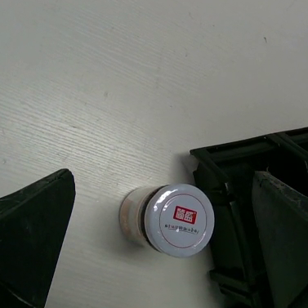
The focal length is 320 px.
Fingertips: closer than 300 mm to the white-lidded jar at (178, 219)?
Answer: yes
